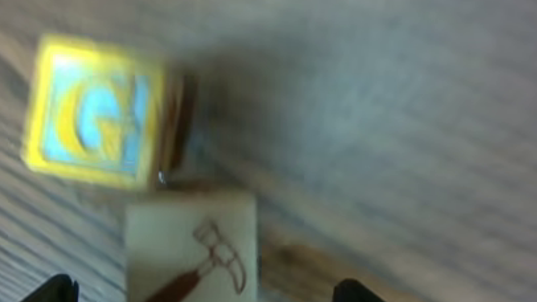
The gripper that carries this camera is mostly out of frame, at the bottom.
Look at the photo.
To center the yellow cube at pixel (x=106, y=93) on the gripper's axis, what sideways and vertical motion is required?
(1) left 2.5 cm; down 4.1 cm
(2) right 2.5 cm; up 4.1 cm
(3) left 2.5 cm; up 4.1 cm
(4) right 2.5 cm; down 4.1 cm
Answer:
(3) left 2.5 cm; up 4.1 cm
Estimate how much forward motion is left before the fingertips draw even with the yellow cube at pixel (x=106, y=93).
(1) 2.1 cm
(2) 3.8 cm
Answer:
(1) 2.1 cm
